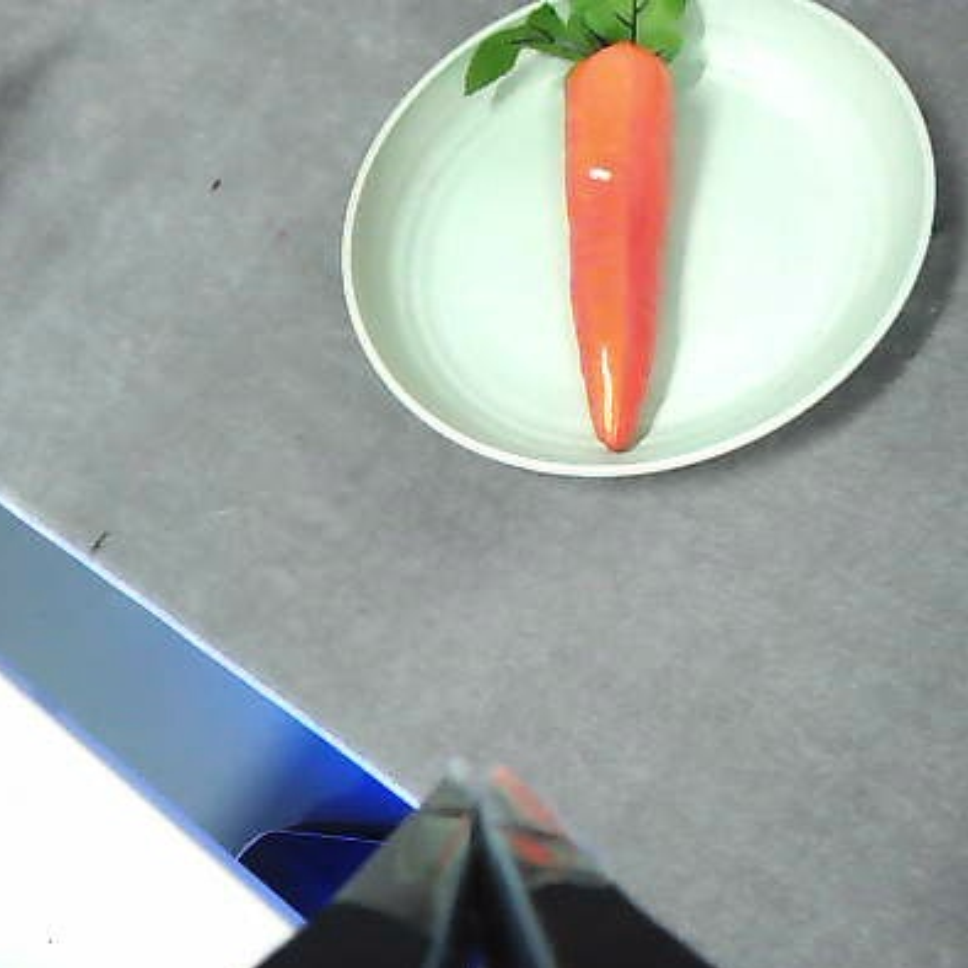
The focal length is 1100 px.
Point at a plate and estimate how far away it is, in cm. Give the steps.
Location: (780, 271)
Edges: (340, 256), (931, 223)
Span in pixels = √((931 − 340)² + (256 − 223)²) = 592 px
Actual span ≈ 19.8 cm
Distance from the camera = focal length × actual span / span in pixels = 1100 × 19.8 / 592 = 36.8 cm
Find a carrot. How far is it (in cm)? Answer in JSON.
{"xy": [620, 232], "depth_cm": 36.4}
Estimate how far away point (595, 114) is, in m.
0.374
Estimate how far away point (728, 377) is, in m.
0.370
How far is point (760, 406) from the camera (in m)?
0.355
